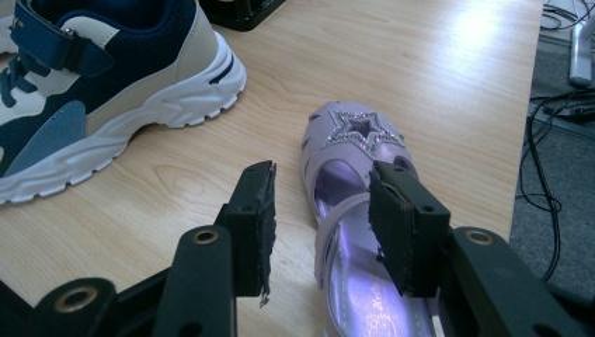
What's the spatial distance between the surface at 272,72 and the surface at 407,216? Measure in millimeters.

Approx. 242 mm

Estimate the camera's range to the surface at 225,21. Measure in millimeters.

Approx. 332 mm

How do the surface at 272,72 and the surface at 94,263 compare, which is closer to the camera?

The surface at 94,263

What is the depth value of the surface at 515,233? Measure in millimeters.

Approx. 857 mm

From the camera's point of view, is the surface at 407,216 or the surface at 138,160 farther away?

The surface at 138,160

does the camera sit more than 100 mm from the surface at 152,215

Yes

